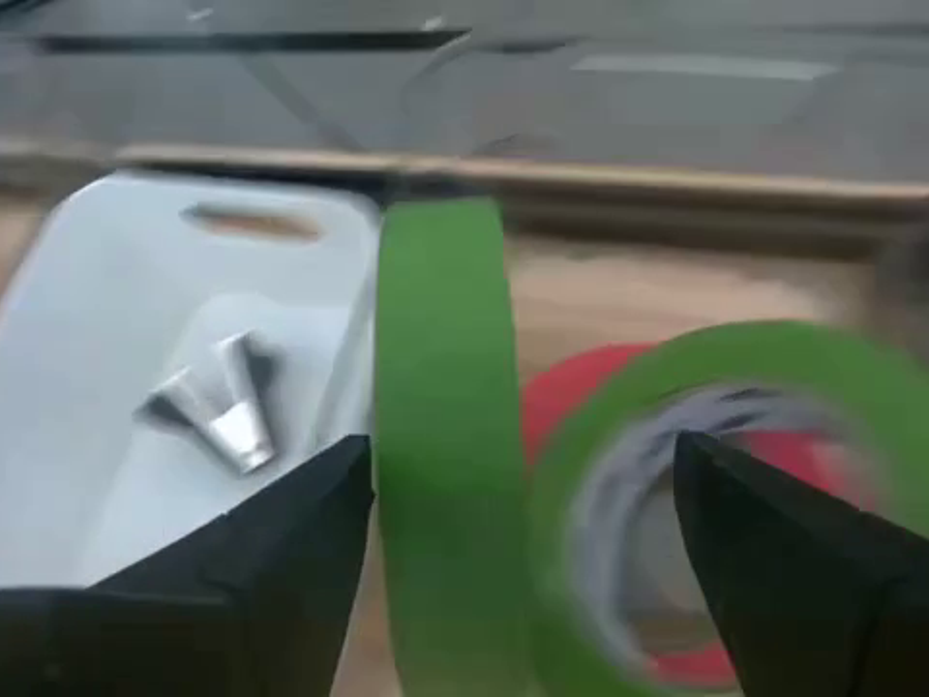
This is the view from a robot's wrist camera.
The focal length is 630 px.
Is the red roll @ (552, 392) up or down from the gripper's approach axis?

Move down.

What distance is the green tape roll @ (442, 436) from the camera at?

About 9.8 cm.

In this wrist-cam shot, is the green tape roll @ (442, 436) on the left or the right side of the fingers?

The green tape roll @ (442, 436)? left.

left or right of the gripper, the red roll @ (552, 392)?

I'm going with right.

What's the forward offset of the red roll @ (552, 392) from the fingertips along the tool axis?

10.3 cm forward.

